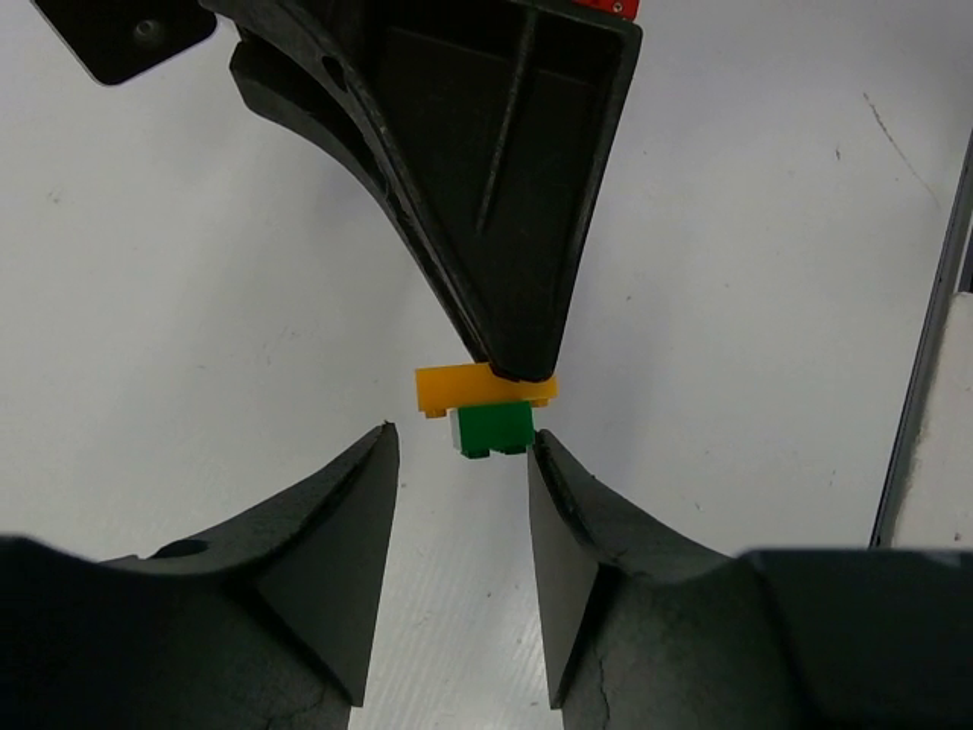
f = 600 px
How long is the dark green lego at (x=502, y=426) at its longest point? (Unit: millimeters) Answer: Approximately 18 mm.
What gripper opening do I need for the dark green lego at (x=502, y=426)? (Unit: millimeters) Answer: Approximately 10 mm.
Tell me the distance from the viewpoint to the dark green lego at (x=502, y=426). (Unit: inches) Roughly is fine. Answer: Approximately 5 in.
